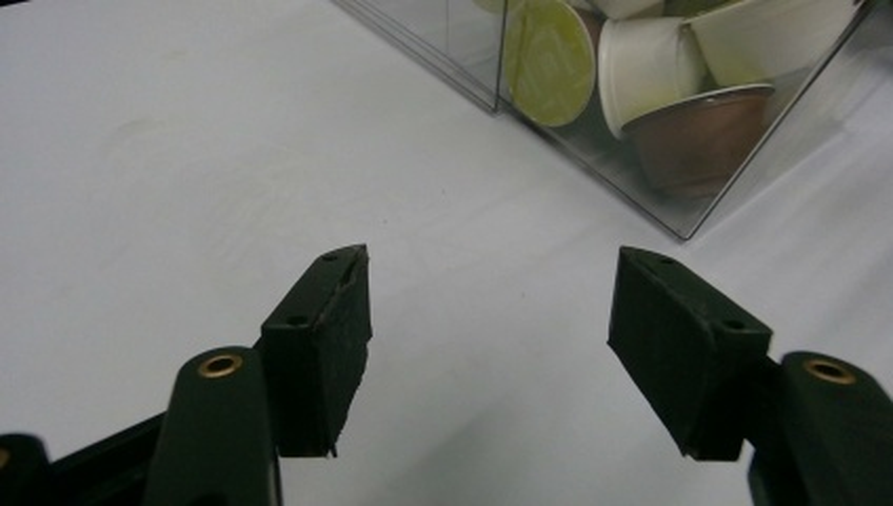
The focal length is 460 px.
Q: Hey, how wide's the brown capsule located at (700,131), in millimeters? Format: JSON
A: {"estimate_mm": 53}
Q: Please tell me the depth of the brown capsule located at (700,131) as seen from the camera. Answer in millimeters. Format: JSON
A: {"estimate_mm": 199}
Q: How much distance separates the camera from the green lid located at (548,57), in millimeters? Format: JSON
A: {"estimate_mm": 238}
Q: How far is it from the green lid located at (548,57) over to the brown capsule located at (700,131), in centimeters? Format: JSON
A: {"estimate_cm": 8.5}
